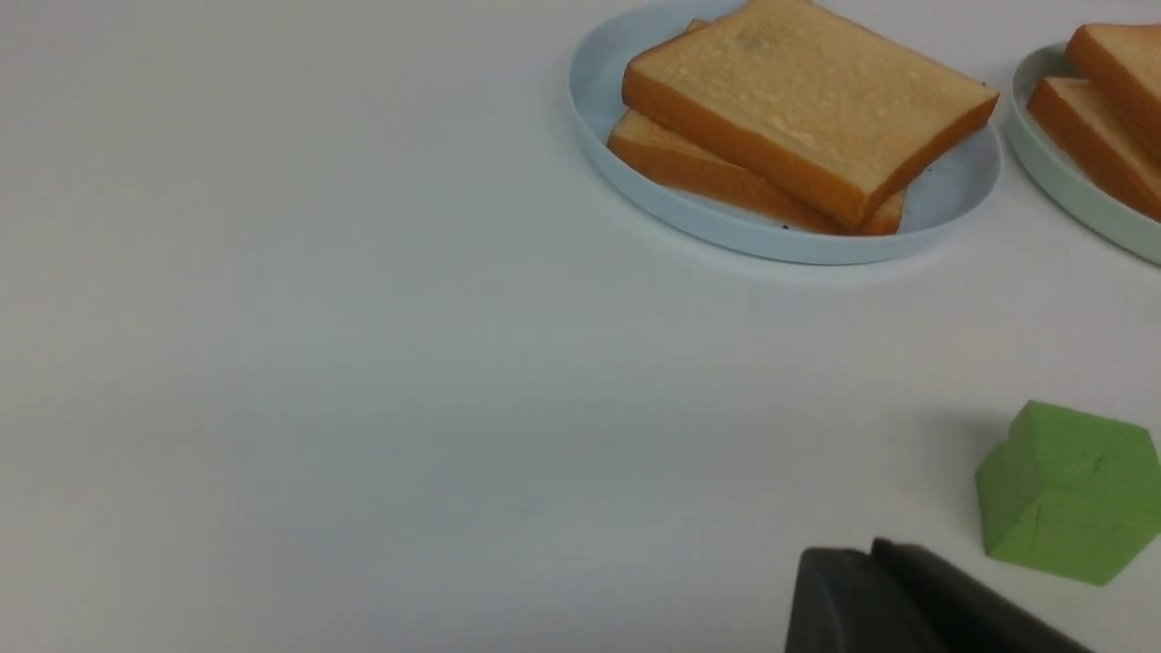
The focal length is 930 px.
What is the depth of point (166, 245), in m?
0.33
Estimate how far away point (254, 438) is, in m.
0.27
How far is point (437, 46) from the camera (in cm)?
45.0
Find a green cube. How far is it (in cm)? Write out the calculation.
Pixel: (1067, 495)
Edge pixels: (1050, 574), (1091, 414)
Span in pixels = sqrt((1091 - 1050)^2 + (574 - 414)^2) = 165 px
Physical span: about 4.6 cm
Distance = focal length * physical span / span in pixels = 930 * 4.6 / 165 = 25.9 cm
